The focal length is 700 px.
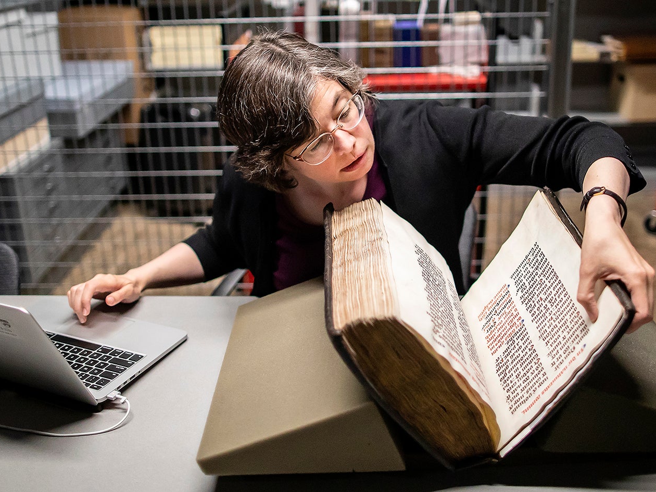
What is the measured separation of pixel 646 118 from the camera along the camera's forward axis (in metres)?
3.39

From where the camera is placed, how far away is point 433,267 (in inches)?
33.9

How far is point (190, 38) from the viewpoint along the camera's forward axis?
272 centimetres

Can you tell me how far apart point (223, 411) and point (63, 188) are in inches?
96.1

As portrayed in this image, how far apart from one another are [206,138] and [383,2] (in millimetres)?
1115

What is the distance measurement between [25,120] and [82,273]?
25.1 inches

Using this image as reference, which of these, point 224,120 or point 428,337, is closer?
point 428,337

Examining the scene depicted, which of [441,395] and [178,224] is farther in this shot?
[178,224]

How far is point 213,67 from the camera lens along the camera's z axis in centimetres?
262

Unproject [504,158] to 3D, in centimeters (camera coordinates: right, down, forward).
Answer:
(29, -15, 116)

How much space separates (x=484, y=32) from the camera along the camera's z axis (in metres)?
2.30

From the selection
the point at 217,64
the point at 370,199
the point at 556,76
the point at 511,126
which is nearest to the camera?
the point at 370,199

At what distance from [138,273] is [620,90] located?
3076 mm

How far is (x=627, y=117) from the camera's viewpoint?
11.3ft

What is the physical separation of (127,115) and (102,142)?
228mm

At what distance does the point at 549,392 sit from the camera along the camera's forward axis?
2.16 ft

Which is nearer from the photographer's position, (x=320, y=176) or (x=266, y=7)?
(x=320, y=176)

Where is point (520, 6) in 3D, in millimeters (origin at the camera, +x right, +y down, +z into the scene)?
(537, -668, 1961)

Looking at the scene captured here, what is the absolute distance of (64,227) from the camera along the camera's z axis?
290 centimetres

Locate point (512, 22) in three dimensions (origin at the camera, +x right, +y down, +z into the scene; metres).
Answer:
(0.65, -0.79, 2.49)

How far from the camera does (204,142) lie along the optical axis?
348 centimetres

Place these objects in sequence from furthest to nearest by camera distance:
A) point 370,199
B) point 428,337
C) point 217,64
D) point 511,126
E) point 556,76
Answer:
point 217,64 > point 556,76 > point 511,126 > point 370,199 > point 428,337

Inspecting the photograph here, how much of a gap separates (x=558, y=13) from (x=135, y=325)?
1416 mm
